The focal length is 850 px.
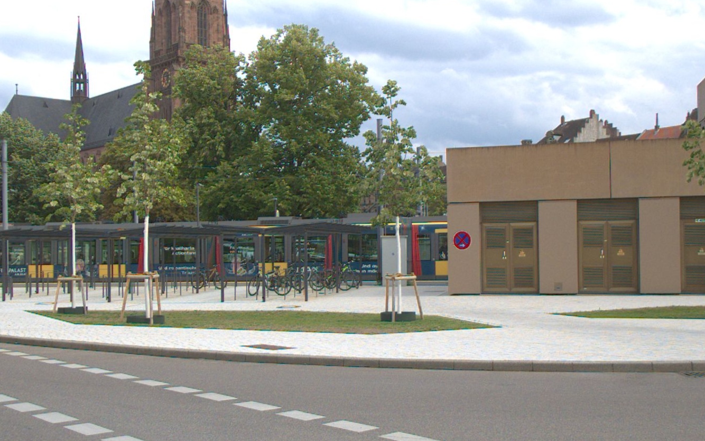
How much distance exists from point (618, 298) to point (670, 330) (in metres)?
9.53

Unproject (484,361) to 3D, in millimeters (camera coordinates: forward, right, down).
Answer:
(11310, 1739, 1775)

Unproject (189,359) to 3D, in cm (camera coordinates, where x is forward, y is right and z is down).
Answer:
(1227, -237, 192)

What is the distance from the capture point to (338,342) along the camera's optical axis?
14024 millimetres

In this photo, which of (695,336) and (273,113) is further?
(273,113)

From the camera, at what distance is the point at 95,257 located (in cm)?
4463

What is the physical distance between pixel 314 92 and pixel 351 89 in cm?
426

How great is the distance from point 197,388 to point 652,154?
20.8m

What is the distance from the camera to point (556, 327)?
55.5 ft

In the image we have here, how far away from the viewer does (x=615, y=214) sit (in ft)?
88.9

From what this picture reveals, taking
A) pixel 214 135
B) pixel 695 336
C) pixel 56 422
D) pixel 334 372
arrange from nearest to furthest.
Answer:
pixel 56 422 < pixel 334 372 < pixel 695 336 < pixel 214 135

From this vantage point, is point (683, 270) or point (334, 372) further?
point (683, 270)

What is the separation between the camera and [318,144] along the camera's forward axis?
7494 cm

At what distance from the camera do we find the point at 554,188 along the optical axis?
27215 millimetres

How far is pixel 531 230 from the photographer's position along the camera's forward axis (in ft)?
90.6

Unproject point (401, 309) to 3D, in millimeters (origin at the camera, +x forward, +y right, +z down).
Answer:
(24454, 1406, 2411)

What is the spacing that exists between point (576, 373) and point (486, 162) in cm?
1739

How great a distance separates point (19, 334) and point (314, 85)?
205 feet

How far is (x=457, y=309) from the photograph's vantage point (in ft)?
77.6

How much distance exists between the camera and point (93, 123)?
2615cm

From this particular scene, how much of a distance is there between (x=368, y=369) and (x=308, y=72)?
213ft

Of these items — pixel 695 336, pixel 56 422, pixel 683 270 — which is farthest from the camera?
pixel 683 270
